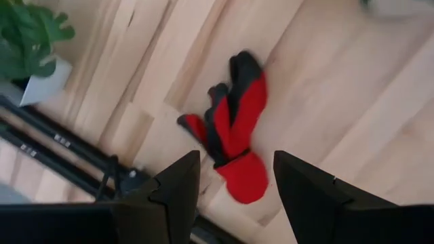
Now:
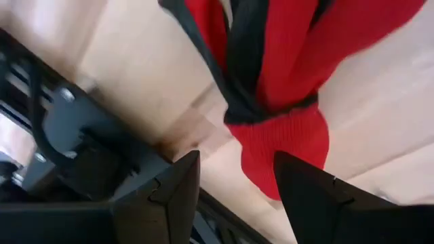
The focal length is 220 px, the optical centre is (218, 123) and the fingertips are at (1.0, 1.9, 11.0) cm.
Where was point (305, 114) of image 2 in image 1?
[246, 156]
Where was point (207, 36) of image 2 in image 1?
[198, 134]
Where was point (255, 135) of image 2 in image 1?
[226, 172]
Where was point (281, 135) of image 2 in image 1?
[237, 170]
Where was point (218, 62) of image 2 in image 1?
[205, 143]
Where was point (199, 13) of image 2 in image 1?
[194, 125]
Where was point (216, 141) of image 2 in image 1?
[215, 186]
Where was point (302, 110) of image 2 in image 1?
[244, 156]
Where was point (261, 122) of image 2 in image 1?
[228, 164]
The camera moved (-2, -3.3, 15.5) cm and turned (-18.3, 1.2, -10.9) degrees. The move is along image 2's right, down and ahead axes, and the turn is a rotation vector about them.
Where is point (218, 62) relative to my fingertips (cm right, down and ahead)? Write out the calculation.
Same point in image 1: (205, 143)
Lens distortion: small, but the shift is too small to rely on once the turn is undone
Depth by eye: about 10.6 cm
Right of the camera = (x - centre x) * depth / focal length = (218 - 218) * 10.6 / 220 = 0.0 cm
Down from the camera = (y - centre y) * depth / focal length = (62 - 123) * 10.6 / 220 = -2.9 cm
From the fingertips = (right, down, depth) - fingertips = (0.0, -2.9, 10.6) - (1.0, 1.9, 11.0) = (-1.0, -4.8, -0.4) cm
Between the fingers? no
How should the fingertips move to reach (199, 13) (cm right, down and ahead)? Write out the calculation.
Same point in image 1: (194, 125)
Lens distortion: small, but the shift is too small to rely on once the turn is undone
Depth by eye: about 9.8 cm
Right of the camera = (x - centre x) * depth / focal length = (199 - 218) * 9.8 / 220 = -0.8 cm
Down from the camera = (y - centre y) * depth / focal length = (13 - 123) * 9.8 / 220 = -4.9 cm
From the fingertips = (right, down, depth) - fingertips = (-0.8, -4.9, 9.8) - (1.0, 1.9, 11.0) = (-1.8, -6.8, -1.2) cm
Between the fingers? no
